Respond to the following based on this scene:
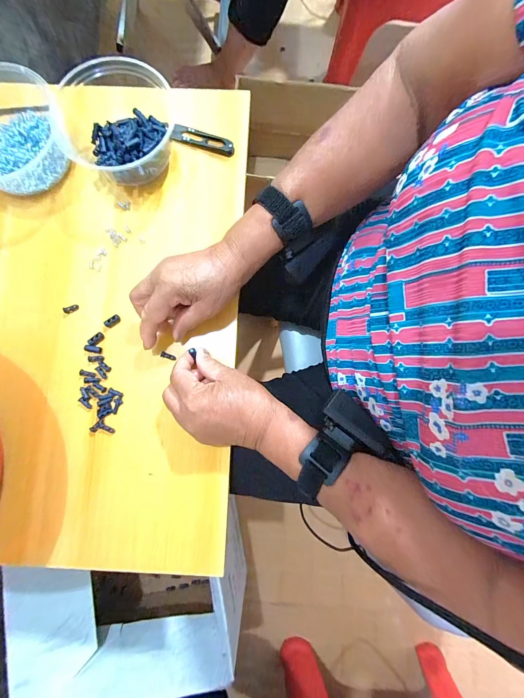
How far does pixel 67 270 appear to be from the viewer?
0.35 meters

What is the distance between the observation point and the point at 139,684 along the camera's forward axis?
0.52 m

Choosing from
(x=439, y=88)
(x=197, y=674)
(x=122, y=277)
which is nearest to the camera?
(x=439, y=88)

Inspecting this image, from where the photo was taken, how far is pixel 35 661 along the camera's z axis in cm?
52.3

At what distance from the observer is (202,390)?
28.1 cm

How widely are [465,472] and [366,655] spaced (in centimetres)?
91.2

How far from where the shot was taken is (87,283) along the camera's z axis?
35.1 cm

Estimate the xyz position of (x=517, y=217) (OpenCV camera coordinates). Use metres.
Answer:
(0.128, -0.066, 0.145)

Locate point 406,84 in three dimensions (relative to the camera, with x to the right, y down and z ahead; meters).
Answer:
(0.113, -0.207, 0.226)

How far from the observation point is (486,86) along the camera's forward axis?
0.613 ft

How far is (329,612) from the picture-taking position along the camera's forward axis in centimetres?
76.8

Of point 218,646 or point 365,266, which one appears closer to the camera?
point 365,266

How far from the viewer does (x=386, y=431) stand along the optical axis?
10.94 inches

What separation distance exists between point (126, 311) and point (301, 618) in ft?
2.95

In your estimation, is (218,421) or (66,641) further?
(66,641)

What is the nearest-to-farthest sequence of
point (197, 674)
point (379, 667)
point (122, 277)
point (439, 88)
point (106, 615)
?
point (439, 88) < point (122, 277) < point (197, 674) < point (106, 615) < point (379, 667)

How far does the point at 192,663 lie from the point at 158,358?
24.26 inches

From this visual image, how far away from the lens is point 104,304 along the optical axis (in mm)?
347

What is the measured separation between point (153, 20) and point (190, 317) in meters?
1.30

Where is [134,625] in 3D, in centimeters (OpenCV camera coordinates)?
(-27.3, 59.1, 61.5)

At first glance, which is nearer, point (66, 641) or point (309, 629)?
point (66, 641)

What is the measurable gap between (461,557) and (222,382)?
0.755 ft

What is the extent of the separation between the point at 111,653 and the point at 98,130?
0.90 meters
